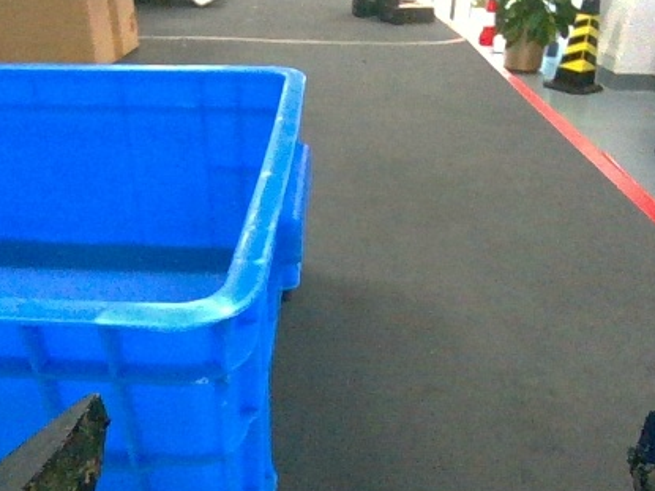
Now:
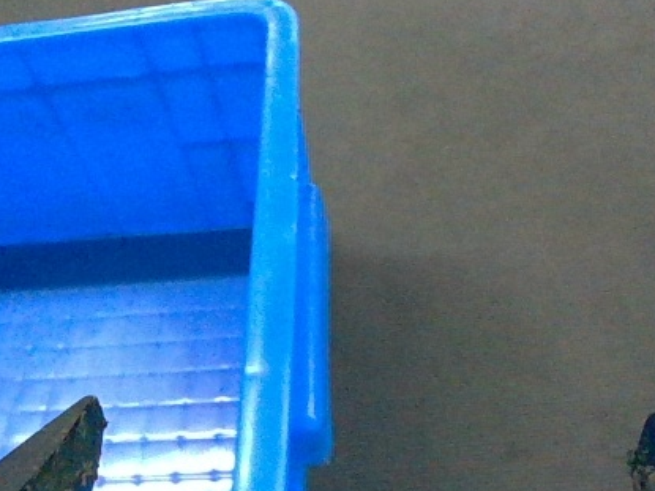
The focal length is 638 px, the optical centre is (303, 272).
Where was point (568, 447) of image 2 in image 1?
[472, 389]
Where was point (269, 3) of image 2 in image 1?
[289, 70]
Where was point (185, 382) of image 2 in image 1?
hidden
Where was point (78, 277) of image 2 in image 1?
[100, 265]
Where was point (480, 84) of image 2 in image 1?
[425, 200]
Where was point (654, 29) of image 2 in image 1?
[552, 184]
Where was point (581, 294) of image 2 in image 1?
[489, 310]
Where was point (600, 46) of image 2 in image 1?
[514, 189]
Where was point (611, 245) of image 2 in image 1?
[513, 286]
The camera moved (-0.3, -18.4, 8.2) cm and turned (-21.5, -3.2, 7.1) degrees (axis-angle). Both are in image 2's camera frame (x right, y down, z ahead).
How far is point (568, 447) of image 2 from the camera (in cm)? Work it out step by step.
In image 1: (472, 389)
Lens distortion: small
Corrected for the turn = (472, 389) rotated by (21.5, 3.2, -7.1) degrees = (511, 122)
Parallax in y = 122 - 447 = -325 px
Pixels from centre = 122 - 272 = -150 px
Depth = (focal length * move down - pixels from centre * move ahead) / parallax = (638 * (-18.4) - (-150) * 8.2) / (-325) = (-11739.2 - (-1230)) / (-325) = -10509.2 / (-325) = 32.3 cm
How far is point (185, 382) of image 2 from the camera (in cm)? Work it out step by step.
In image 1: hidden, so can't triangulate
Depth by eye ≈ 36.6 cm
